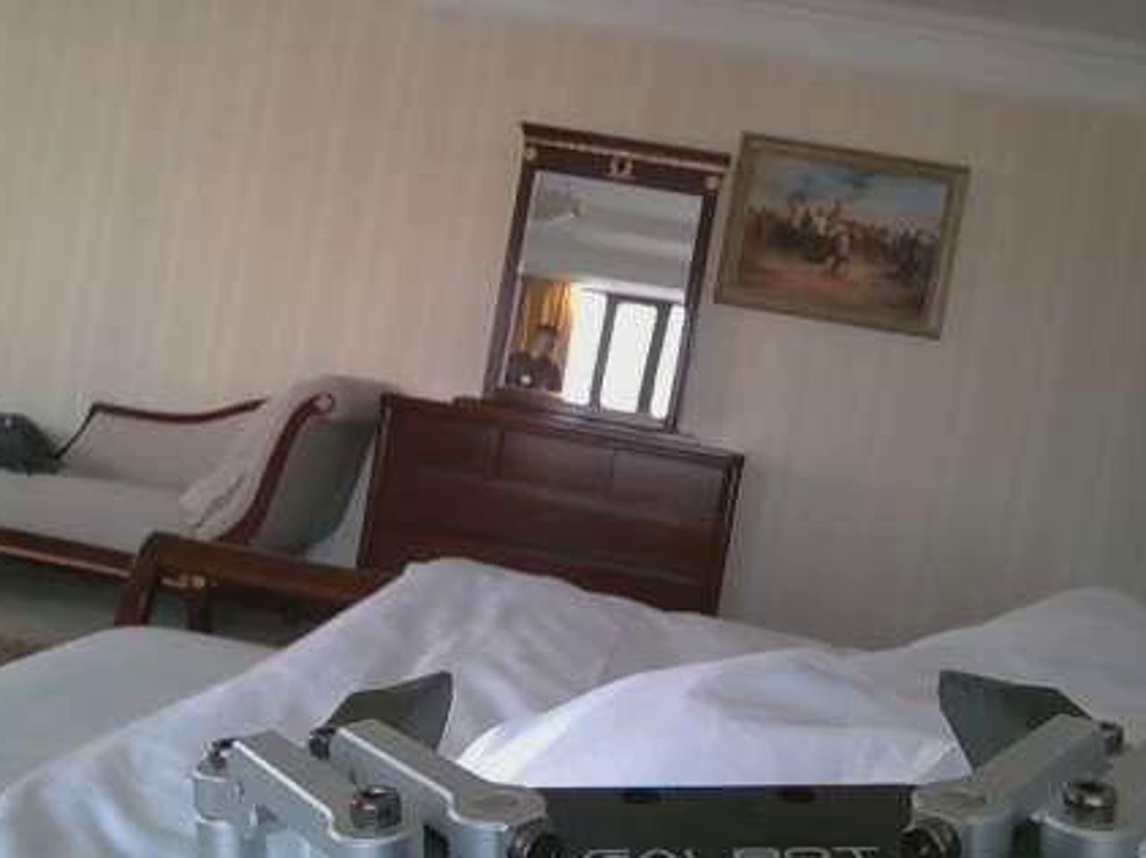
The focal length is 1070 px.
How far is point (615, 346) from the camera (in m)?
3.75
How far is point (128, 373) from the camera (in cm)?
386.1
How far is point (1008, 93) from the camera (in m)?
3.71
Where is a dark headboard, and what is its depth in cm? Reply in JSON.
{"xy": [601, 509], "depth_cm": 333.2}
